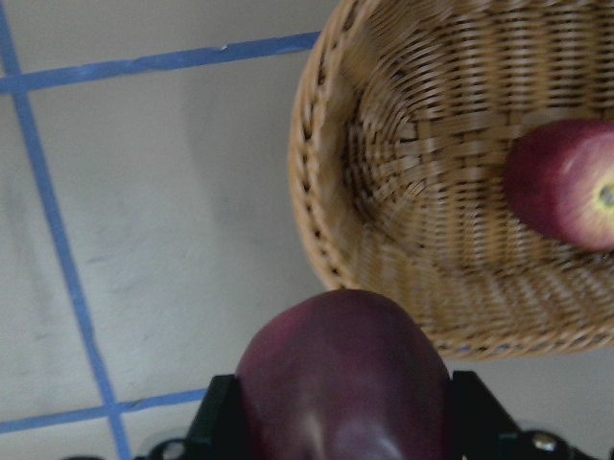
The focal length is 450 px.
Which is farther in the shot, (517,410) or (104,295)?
(517,410)

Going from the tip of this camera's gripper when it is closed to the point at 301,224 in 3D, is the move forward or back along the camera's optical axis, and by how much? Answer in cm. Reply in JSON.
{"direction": "forward", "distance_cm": 8.1}

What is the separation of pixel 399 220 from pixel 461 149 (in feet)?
0.205

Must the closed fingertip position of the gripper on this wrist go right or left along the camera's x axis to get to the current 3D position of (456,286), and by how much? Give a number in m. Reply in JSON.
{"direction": "right", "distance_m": 0.089}

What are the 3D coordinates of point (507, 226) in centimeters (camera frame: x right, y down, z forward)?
(14.0, -0.2, 31.5)

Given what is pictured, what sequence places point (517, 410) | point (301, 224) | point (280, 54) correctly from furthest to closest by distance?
point (517, 410), point (280, 54), point (301, 224)

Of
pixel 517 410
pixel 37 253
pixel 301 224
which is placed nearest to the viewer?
pixel 301 224

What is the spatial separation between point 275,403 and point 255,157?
202 millimetres

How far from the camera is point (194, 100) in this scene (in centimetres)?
28.2

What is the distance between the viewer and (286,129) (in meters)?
0.292

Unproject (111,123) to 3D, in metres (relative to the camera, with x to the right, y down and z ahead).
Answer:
(-0.124, -0.068, 0.281)

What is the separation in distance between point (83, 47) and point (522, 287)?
0.323 m

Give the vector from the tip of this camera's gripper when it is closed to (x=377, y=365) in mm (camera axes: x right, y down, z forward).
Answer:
(7, -21, -38)

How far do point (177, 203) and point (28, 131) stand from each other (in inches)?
3.94

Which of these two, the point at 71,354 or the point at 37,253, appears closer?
the point at 37,253

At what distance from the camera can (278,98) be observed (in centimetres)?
28.6

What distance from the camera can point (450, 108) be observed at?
0.952 feet

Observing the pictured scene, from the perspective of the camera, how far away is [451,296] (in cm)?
29.7

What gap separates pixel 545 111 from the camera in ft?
0.971

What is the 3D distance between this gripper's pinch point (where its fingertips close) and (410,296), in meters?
0.136

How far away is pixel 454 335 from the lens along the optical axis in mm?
268

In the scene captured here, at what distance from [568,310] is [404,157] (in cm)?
14.6

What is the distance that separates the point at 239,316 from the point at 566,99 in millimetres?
270

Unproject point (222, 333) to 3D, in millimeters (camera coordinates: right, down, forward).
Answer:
(-64, 76, 329)

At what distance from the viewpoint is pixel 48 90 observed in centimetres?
27.3

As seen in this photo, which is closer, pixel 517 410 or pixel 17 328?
pixel 17 328

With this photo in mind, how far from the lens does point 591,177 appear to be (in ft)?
0.789
